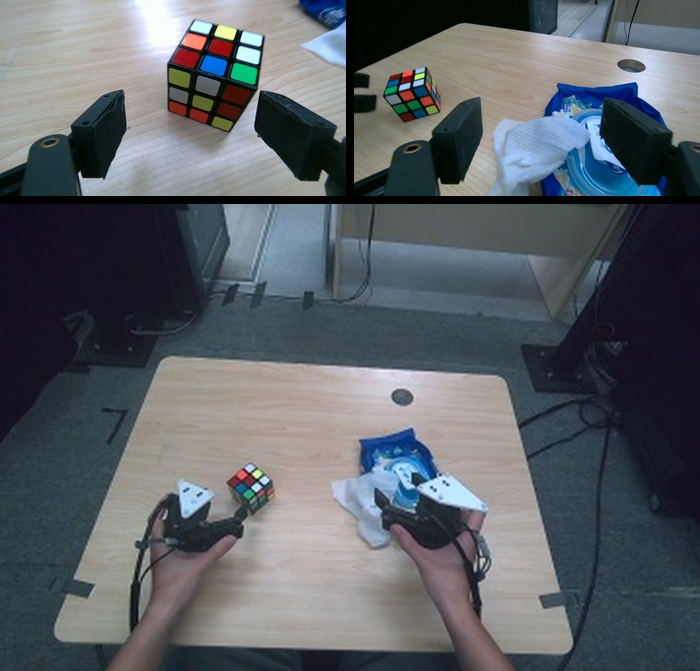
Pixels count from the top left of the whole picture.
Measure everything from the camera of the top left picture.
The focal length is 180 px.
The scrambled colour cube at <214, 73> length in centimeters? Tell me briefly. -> 7.4 centimeters or so.
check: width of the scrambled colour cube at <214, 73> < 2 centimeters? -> No.
